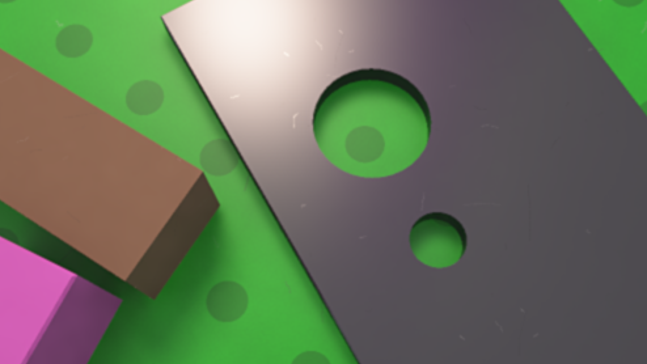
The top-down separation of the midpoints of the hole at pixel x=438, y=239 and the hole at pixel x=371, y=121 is 4.6 cm.
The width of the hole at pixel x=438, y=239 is 1.8 cm.
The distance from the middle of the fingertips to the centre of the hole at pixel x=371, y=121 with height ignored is 11.4 cm.
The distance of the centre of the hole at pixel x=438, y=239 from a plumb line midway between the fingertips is 8.1 cm.
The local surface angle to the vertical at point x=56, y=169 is 90 degrees.
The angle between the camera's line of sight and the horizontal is 70 degrees.
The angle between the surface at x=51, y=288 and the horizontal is 0 degrees.
